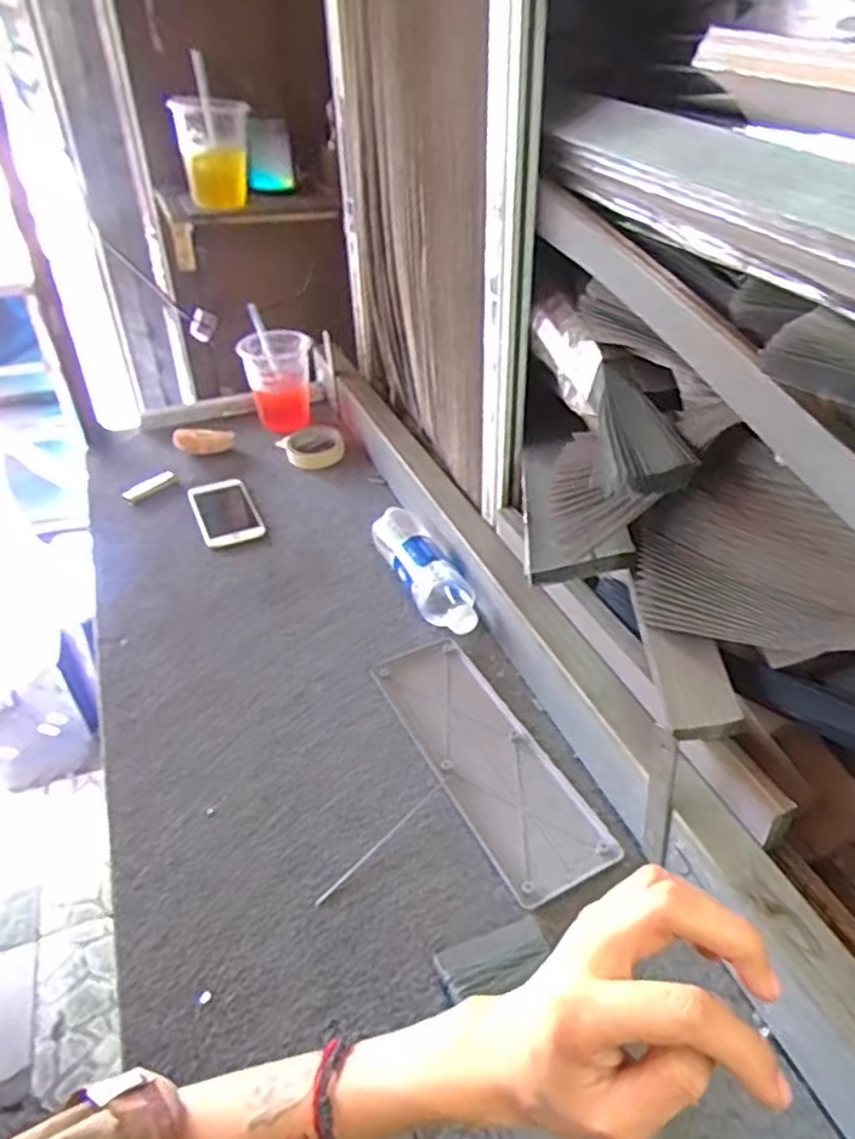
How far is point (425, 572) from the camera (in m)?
0.818
